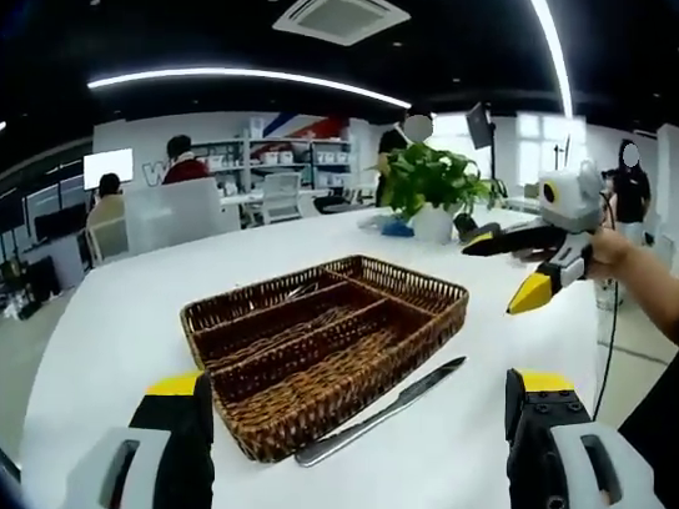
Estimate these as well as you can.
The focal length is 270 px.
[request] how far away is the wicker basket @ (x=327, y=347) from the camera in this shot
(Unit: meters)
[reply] Roughly 0.296 m.
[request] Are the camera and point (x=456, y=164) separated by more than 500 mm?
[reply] Yes.
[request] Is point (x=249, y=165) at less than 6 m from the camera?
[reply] Yes.
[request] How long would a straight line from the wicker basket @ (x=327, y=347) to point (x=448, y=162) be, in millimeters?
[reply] Roughly 630 mm.
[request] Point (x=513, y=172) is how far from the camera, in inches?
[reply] Roughly 155.3 in.
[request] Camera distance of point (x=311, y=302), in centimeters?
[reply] Roughly 37.6 cm.
